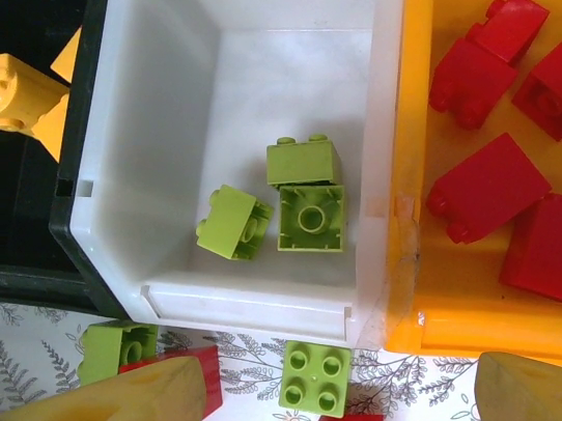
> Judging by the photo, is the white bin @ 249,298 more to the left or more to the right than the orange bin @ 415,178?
Left
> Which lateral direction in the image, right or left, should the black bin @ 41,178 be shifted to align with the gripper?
Right
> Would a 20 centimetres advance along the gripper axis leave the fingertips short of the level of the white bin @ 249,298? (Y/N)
N
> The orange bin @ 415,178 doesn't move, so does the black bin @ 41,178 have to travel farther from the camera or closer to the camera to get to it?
Closer
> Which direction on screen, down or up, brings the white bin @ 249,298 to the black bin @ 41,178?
Up
